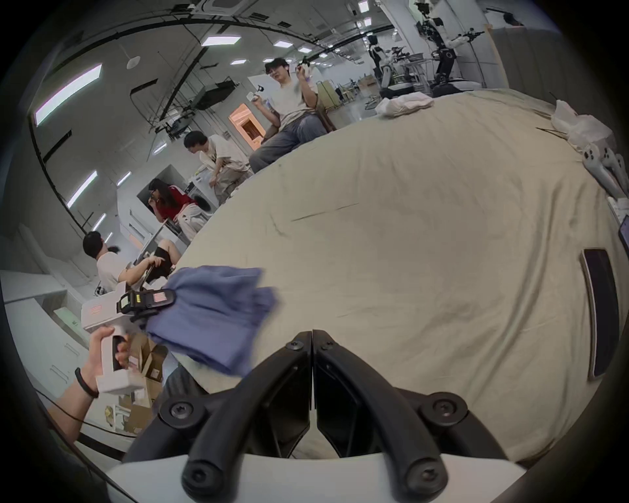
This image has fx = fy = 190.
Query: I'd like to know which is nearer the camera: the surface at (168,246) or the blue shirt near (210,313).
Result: The blue shirt near (210,313) is closest.
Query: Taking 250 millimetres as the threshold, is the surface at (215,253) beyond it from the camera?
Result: yes
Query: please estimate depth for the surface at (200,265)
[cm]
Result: The camera is 62.6 centimetres from the surface at (200,265).
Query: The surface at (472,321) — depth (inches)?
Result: The camera is 4.9 inches from the surface at (472,321).
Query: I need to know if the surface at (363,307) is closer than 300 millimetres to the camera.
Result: yes
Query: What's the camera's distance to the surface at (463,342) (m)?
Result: That's 0.120 metres.
